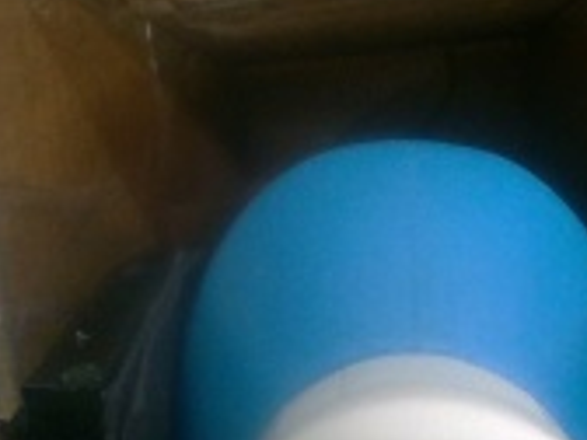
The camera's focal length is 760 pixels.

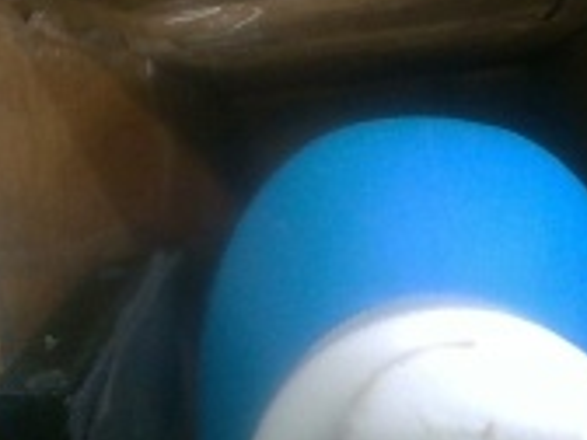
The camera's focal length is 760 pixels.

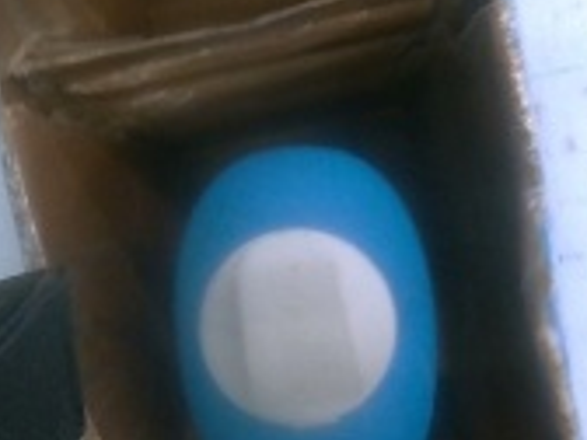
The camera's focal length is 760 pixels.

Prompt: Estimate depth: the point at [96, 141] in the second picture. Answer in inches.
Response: 4.9 inches

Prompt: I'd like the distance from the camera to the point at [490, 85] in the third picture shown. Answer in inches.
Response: 6.2 inches

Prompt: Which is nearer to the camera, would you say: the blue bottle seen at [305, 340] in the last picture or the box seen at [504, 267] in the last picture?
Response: the blue bottle

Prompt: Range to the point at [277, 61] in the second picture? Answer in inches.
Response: 7.2 inches

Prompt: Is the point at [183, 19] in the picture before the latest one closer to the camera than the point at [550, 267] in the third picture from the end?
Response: nope

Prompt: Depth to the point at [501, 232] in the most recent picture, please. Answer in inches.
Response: 6.5 inches

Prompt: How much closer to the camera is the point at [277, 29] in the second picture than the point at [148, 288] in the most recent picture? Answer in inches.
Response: 2.8 inches

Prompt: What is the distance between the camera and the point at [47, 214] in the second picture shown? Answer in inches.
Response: 3.7 inches

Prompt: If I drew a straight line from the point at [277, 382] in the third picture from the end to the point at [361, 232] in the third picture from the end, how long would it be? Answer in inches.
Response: 0.8 inches

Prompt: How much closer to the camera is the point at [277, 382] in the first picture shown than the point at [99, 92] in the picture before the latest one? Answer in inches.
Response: 1.9 inches

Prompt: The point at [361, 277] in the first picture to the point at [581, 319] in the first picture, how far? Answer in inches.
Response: 1.0 inches

